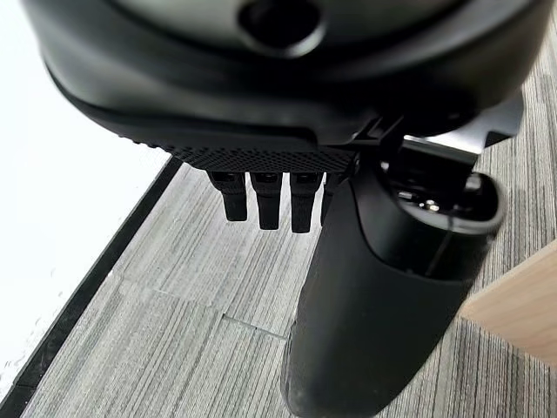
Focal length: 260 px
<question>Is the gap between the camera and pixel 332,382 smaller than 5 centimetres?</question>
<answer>No</answer>
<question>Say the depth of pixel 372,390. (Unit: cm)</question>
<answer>~7.5 centimetres</answer>
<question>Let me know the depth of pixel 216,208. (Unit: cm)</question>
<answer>~48.7 centimetres</answer>
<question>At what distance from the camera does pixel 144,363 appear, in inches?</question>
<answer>~14.6 inches</answer>
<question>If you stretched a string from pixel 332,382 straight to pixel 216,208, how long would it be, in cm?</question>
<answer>~44.1 centimetres</answer>
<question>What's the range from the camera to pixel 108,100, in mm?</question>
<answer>~51 millimetres</answer>
